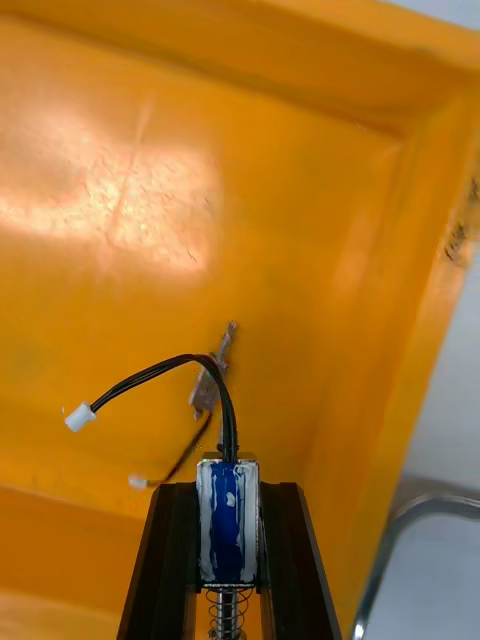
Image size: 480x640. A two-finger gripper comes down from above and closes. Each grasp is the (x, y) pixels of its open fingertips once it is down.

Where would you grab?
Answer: [[122, 356], [152, 398]]

